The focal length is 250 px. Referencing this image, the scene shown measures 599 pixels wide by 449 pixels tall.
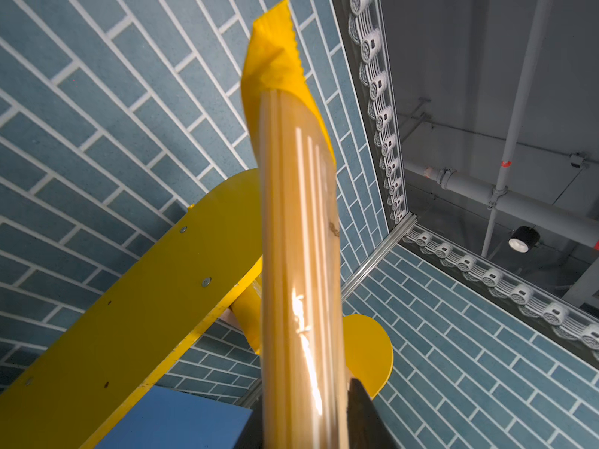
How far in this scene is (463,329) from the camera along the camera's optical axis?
683mm

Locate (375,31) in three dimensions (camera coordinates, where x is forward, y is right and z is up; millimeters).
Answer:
(522, 152, 354)

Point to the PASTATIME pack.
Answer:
(300,252)

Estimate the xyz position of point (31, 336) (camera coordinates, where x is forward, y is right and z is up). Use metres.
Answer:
(0.415, -0.431, -0.168)

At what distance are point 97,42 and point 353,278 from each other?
820mm

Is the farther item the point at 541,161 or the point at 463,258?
the point at 541,161

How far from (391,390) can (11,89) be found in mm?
912

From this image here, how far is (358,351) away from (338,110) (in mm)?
531

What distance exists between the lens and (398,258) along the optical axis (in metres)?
0.891

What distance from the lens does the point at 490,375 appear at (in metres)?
0.604

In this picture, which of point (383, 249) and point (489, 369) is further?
point (383, 249)

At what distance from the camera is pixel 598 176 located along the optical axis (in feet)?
6.556

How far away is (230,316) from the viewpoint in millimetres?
252

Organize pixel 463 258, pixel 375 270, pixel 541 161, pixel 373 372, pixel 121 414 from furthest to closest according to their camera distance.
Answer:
pixel 541 161 > pixel 375 270 > pixel 463 258 > pixel 373 372 > pixel 121 414

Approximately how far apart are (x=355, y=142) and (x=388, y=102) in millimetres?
124

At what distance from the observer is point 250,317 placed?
0.231 meters

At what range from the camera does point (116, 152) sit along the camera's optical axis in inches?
14.97

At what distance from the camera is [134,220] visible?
43.0cm
